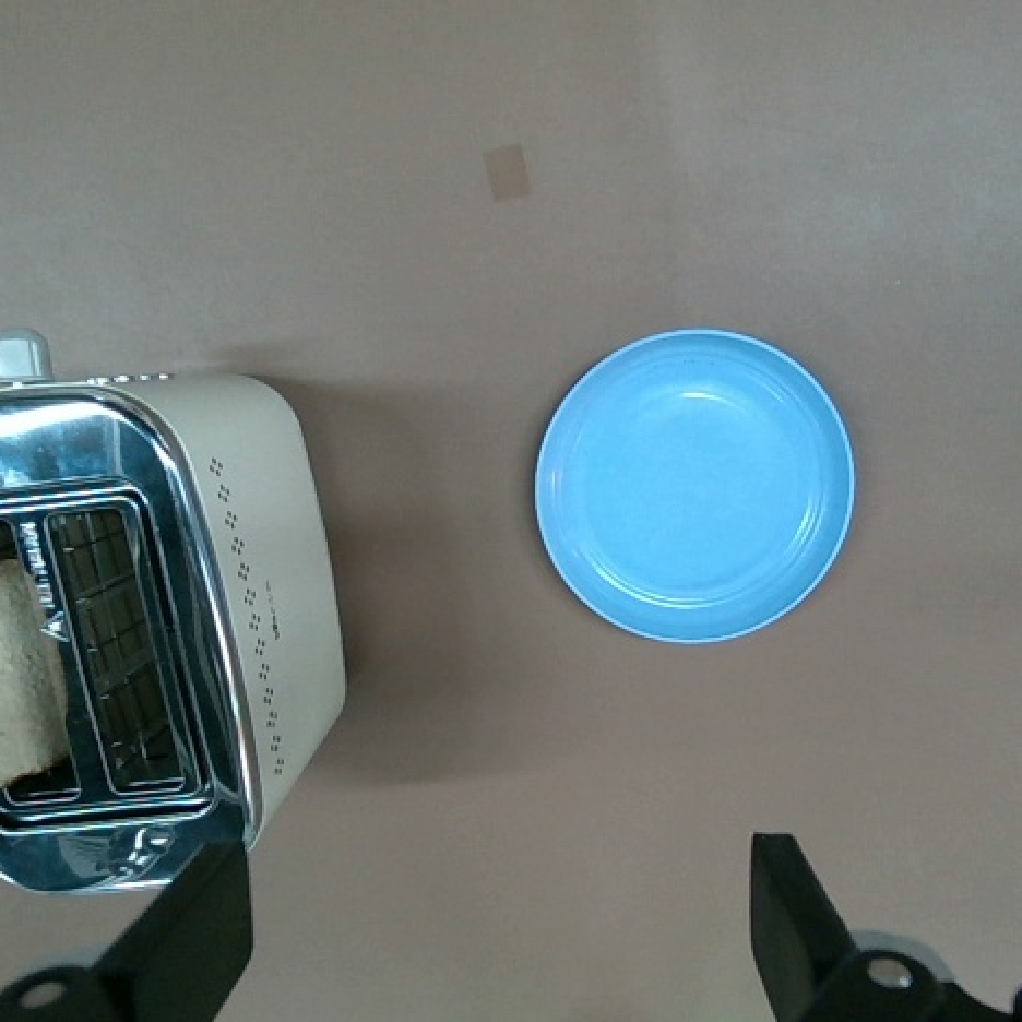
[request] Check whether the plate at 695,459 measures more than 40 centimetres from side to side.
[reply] no
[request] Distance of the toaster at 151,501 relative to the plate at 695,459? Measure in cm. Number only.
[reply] 31.6
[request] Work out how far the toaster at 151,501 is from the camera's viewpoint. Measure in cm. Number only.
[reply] 37.4
